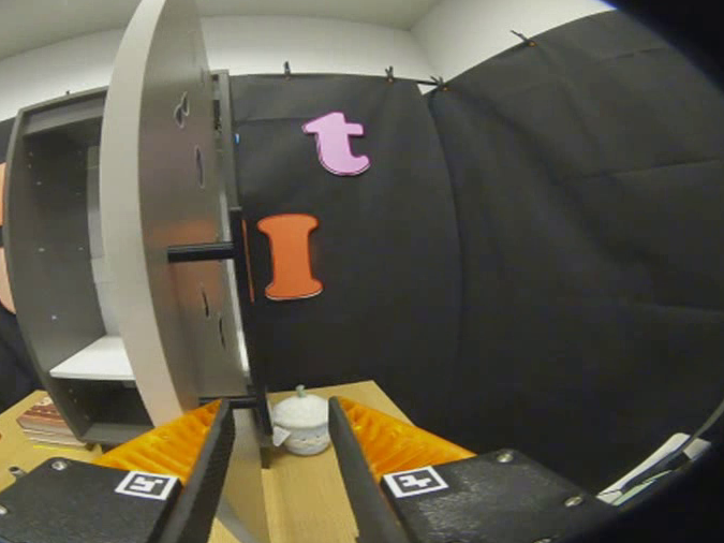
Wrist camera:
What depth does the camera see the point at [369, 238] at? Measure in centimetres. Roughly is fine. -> 93 centimetres or so.
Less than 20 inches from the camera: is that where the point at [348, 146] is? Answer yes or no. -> No
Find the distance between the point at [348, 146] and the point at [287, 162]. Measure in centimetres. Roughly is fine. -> About 19 centimetres.
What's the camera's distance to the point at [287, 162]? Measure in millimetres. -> The camera is 840 millimetres from the point at [287, 162].
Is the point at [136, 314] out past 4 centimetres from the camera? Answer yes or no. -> Yes
